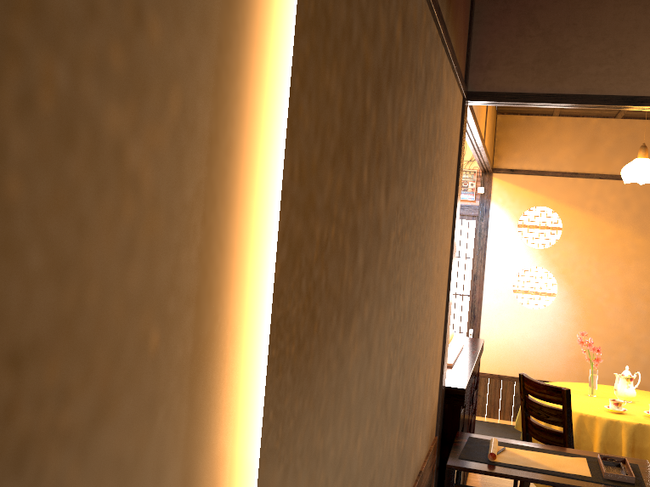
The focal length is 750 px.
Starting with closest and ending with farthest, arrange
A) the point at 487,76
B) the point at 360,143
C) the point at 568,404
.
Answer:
the point at 360,143 < the point at 487,76 < the point at 568,404

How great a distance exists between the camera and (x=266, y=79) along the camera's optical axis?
1.14 metres

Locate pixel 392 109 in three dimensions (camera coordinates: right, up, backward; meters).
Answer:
(0.16, 0.33, -1.85)

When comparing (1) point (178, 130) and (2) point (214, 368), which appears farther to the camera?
(2) point (214, 368)

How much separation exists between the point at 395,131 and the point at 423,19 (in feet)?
1.67

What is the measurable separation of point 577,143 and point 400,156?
19.3ft

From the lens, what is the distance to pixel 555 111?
7193mm

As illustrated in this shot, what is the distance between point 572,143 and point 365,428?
243 inches

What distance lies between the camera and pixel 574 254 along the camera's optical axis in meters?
7.41

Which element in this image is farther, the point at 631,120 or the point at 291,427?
the point at 631,120

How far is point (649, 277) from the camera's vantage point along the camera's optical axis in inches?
285

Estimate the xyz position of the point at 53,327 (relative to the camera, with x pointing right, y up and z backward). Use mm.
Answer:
(-233, -72, -639)

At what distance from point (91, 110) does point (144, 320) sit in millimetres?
248

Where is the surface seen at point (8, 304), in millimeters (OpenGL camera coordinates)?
(-245, -47, -575)

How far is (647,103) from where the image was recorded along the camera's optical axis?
3.62m

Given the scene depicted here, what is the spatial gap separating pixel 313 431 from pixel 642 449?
406 centimetres

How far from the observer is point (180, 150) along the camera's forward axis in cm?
86

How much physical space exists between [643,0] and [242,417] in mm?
3295

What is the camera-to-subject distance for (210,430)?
1.04 metres

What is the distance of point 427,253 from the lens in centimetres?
284

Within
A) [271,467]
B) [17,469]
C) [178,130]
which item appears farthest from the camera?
[271,467]

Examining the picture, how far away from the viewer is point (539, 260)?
7.49 m

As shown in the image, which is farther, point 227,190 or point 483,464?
point 483,464
